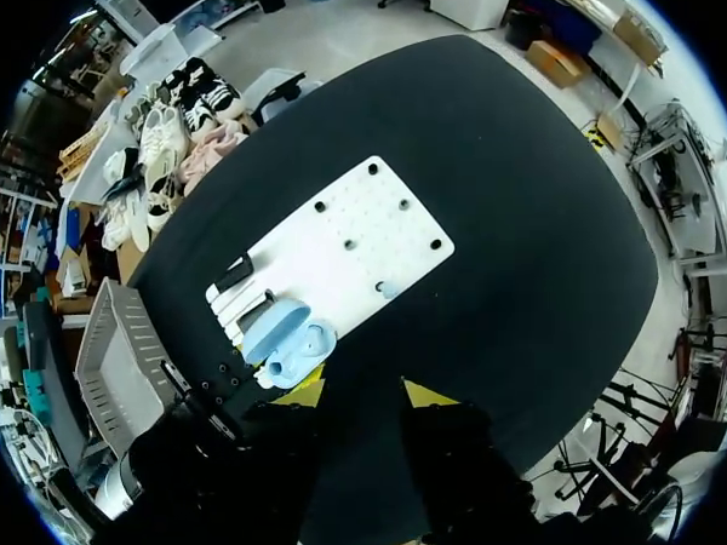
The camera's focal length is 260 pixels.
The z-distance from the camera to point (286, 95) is 35.8 inches.
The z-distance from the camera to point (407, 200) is 11.7 inches.
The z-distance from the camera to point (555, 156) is 11.6 inches.
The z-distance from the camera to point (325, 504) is 10.8 inches.
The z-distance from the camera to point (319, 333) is 5.4 inches.
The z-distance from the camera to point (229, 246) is 12.6 inches.
